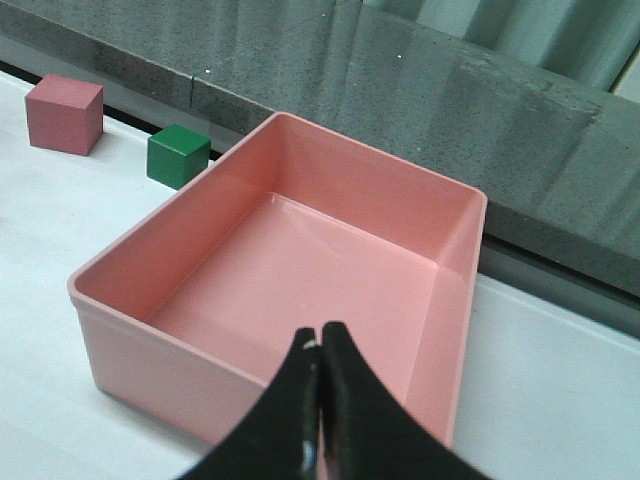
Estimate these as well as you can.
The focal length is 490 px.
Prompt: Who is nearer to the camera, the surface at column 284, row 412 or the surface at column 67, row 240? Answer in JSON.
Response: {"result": "surface at column 284, row 412"}

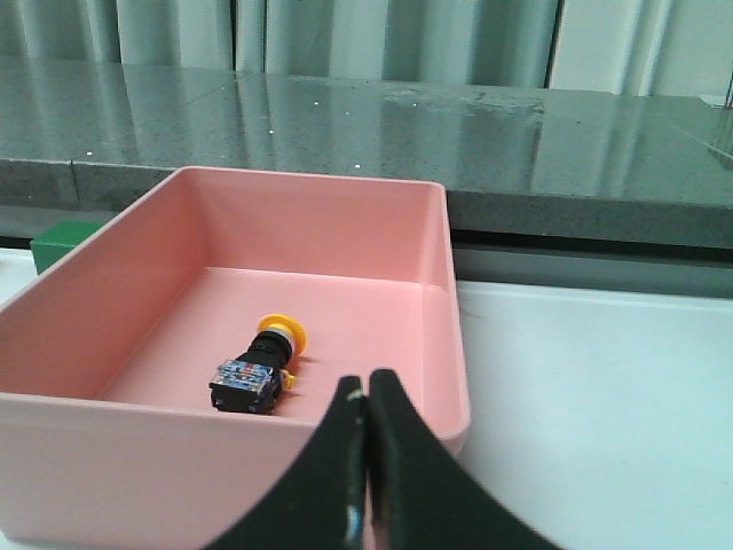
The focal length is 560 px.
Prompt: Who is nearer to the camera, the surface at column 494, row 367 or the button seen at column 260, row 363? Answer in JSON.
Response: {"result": "button seen at column 260, row 363"}

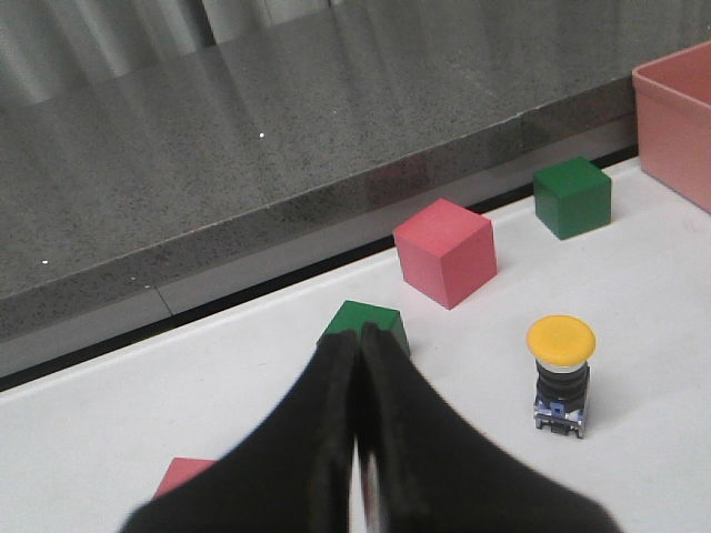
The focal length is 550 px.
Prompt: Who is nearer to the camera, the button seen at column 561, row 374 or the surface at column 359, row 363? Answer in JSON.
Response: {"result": "surface at column 359, row 363"}

